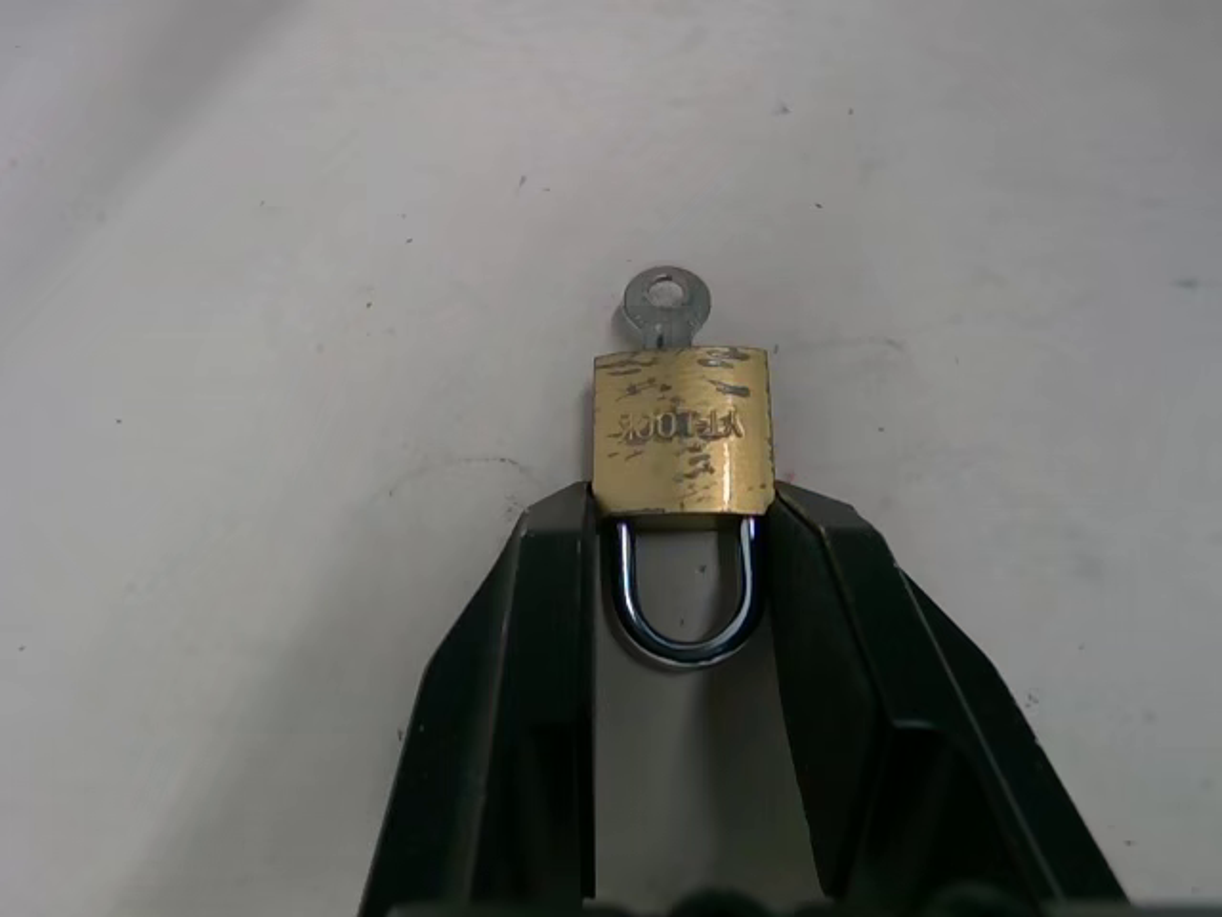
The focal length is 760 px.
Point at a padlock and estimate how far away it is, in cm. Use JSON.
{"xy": [680, 409], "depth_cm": 9.3}
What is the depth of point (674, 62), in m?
0.138
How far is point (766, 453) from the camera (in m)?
0.094
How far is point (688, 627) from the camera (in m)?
0.096
